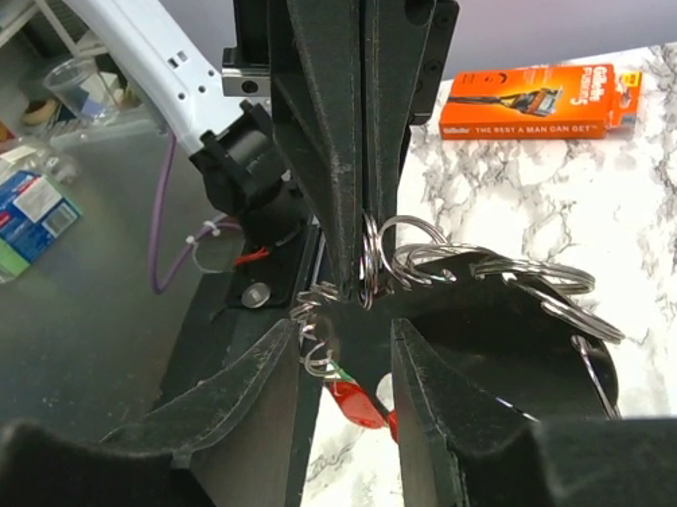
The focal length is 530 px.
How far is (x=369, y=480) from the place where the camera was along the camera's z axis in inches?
15.03

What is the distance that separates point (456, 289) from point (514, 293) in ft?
0.06

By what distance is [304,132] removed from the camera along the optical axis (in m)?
0.18

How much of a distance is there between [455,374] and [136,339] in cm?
51.0

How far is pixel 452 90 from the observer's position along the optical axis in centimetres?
62.6

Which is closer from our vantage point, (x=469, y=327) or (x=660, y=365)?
(x=469, y=327)

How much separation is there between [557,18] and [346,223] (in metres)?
0.62

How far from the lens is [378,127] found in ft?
0.46

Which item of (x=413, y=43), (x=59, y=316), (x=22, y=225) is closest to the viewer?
(x=413, y=43)

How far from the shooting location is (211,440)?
0.07 m

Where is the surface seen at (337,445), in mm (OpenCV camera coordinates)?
(-1, 149, 408)

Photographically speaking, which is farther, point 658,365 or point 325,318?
point 658,365

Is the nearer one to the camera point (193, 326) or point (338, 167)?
point (338, 167)

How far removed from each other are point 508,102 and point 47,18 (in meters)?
2.77

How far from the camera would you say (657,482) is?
30mm

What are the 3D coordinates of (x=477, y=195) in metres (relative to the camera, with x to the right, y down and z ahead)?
(0.142, -0.059, 0.536)

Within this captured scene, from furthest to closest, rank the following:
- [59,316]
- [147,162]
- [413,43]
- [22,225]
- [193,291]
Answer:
[147,162], [22,225], [59,316], [193,291], [413,43]

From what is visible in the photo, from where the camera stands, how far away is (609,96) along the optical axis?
0.54 meters

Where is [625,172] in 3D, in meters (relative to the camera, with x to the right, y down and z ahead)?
(0.276, -0.078, 0.494)

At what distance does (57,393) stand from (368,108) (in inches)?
20.43

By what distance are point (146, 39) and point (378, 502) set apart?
39.9 cm

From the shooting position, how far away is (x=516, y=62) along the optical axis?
0.68 metres

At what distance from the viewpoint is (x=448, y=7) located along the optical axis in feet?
0.53
